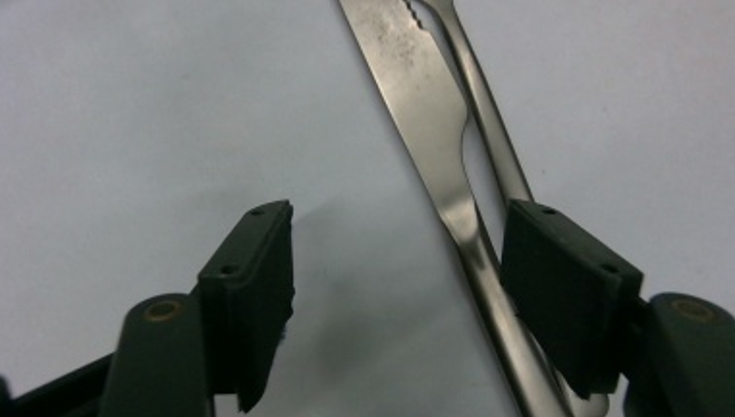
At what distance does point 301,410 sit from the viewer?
122 millimetres

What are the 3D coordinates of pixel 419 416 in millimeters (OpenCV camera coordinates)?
(15, 61, 124)

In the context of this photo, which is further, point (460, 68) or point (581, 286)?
point (460, 68)

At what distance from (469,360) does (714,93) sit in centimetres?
10.9

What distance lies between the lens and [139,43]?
11.6 cm

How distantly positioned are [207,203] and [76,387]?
2.55 inches

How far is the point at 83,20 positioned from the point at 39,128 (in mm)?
33

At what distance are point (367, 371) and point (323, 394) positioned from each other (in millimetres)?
14

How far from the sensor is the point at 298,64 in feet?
0.390

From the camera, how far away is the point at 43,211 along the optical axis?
11.6 cm

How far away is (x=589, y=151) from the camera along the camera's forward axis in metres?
0.124

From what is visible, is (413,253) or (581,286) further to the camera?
(413,253)

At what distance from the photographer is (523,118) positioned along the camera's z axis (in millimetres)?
123

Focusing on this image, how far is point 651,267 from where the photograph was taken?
12.7cm

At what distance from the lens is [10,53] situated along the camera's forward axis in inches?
4.49

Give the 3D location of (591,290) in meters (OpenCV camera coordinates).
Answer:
(0.037, 0.014, 0.070)

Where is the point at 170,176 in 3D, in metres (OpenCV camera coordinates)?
(-0.056, -0.009, 0.118)

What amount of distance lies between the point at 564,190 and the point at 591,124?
0.070ft

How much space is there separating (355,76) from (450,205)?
0.152ft

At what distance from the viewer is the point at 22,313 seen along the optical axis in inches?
4.58
